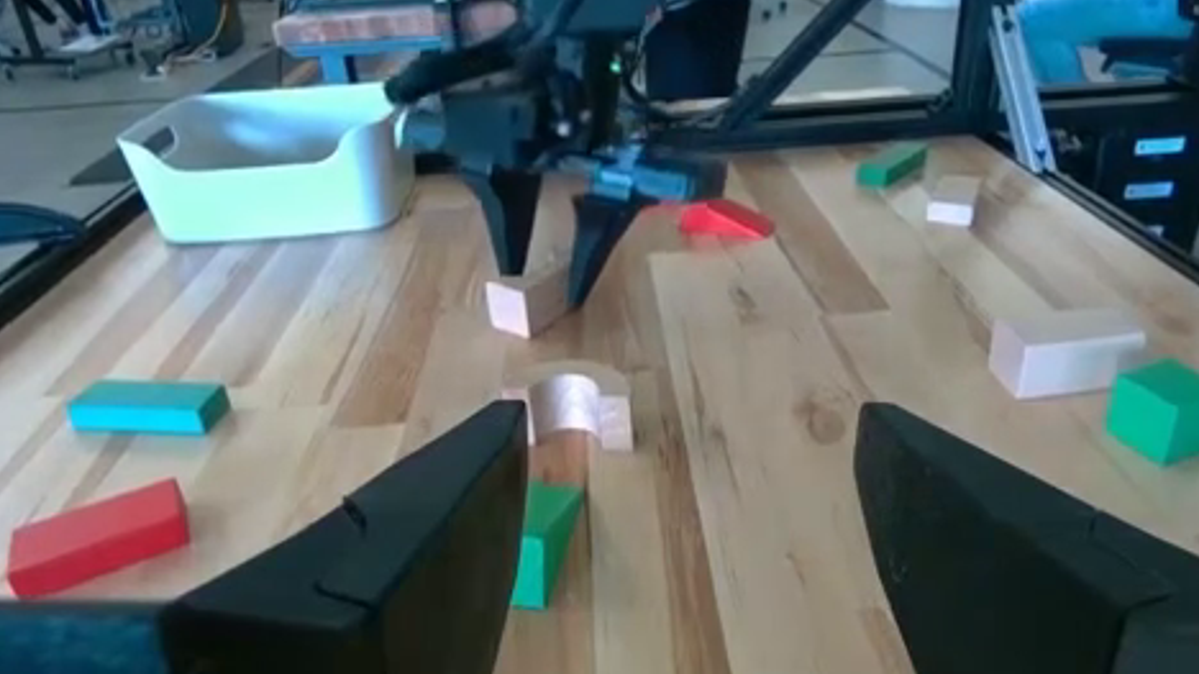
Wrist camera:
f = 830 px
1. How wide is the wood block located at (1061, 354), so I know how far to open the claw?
Something like 4.1 cm.
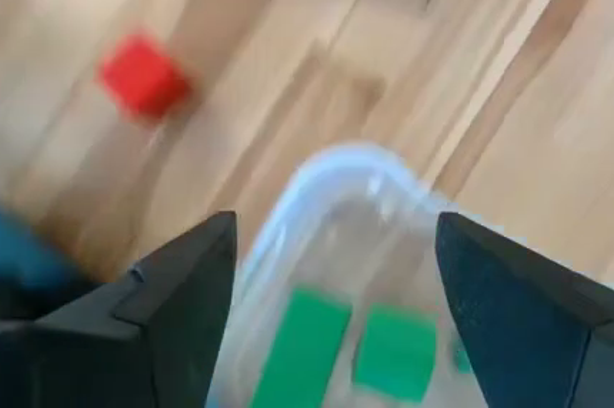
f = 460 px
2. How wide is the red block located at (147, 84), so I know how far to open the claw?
Something like 3.6 cm.
